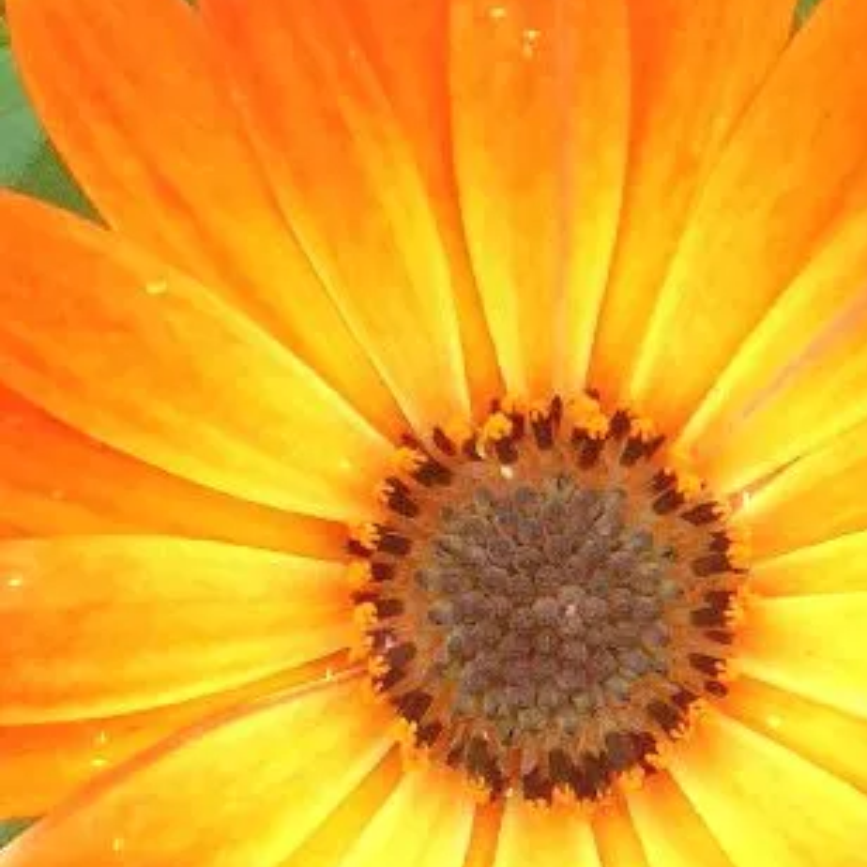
Question: The flower center disc at (547, 598) width? (Unit: centimetres)
Answer: 1.6

Question: At what distance from the camera does the flower center disc at (547, 598) appear? (Unit: centimetres)
Answer: 15.8

